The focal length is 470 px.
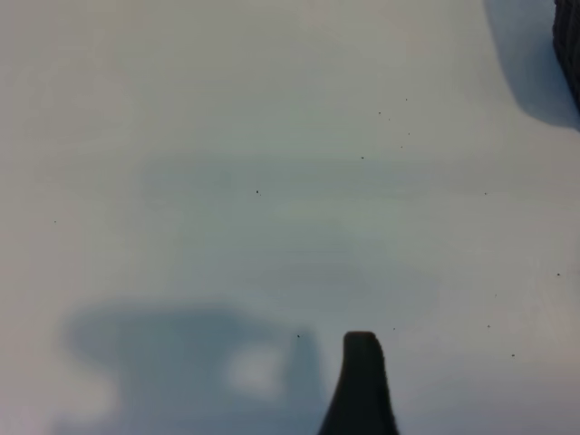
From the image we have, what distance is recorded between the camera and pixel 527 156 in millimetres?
367

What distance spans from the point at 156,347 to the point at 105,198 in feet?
0.387

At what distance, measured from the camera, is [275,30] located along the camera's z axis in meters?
0.434

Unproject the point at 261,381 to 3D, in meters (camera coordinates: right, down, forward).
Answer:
(-0.021, 0.106, 0.281)

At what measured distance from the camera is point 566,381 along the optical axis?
0.933 feet

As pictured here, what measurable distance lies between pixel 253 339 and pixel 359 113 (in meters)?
0.200

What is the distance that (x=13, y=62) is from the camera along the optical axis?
40.7cm

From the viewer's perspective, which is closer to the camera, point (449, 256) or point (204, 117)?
point (449, 256)

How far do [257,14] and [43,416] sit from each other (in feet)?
1.198

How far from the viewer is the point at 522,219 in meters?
0.339

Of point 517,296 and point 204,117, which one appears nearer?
point 517,296

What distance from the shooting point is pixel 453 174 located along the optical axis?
0.358 metres

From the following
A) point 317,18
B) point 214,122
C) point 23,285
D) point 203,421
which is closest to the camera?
point 203,421

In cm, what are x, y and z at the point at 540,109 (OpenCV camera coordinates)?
(20.3, -8.0, 39.2)

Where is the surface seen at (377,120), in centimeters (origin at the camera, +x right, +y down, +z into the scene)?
(6.7, -6.9, 38.2)

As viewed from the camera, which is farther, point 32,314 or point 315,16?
point 315,16

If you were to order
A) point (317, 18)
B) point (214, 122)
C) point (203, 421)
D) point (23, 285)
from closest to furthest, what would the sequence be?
1. point (203, 421)
2. point (23, 285)
3. point (214, 122)
4. point (317, 18)

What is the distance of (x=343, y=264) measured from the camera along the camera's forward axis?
32.0 centimetres

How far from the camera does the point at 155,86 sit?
1.302 feet

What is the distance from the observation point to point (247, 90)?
1.302ft

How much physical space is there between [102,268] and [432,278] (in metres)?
0.221

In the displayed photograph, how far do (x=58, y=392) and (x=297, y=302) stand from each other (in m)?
0.151

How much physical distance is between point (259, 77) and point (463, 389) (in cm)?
28.4
